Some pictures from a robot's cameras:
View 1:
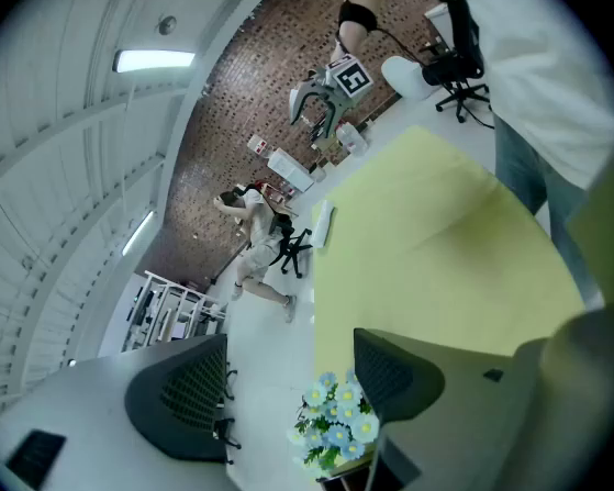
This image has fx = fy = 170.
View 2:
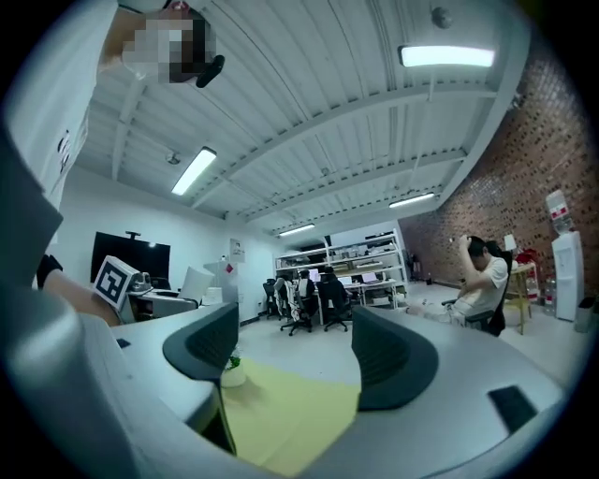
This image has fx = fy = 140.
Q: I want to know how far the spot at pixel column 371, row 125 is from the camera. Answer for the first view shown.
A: 7.4 feet or so.
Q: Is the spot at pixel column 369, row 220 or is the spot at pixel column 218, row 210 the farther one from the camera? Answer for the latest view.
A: The spot at pixel column 369, row 220.
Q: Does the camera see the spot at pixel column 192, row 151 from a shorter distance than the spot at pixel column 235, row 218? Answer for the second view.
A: Yep
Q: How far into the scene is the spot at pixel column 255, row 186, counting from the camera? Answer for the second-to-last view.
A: I'd estimate 5.5 feet.
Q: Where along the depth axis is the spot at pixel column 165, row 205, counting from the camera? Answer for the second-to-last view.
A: Approximately 10.6 feet.
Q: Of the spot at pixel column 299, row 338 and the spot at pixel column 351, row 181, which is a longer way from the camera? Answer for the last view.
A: The spot at pixel column 351, row 181.
